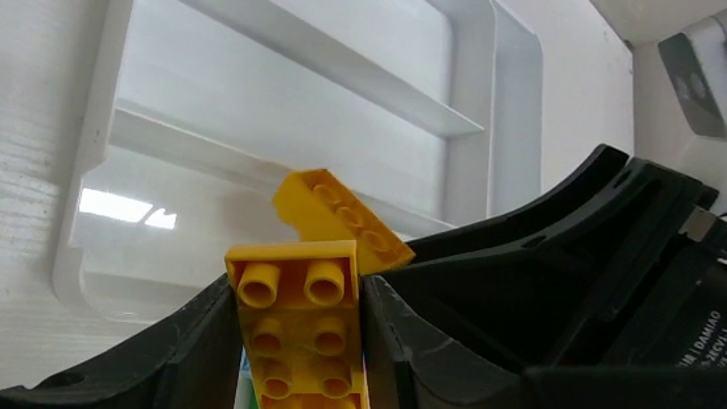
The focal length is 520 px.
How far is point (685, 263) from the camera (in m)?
0.158
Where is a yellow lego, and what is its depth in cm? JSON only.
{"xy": [312, 201], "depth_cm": 22.0}
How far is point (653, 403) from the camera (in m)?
0.033
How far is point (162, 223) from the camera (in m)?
0.239
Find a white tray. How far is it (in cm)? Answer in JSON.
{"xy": [283, 37], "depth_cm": 27.9}
